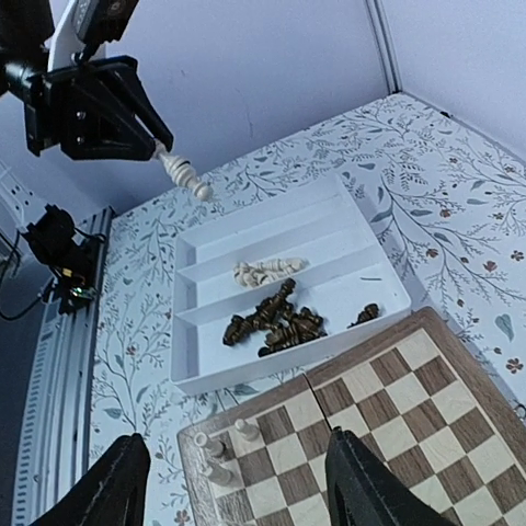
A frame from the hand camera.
How deep is the board at (409, 389) relative to the fingertips, in the gripper's pointing direction? Answer in a sentence. Answer: Counting only the direction the gripper points, the board at (409, 389) is ahead of the jaw tips by 0.149 metres.
How far must the jaws travel forward to reach the level of the white two-compartment tray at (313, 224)? Answer in a sentence. Answer: The approach depth from the fingertips to the white two-compartment tray is about 0.396 metres.
is the white two-compartment tray left of the jaws Answer: no
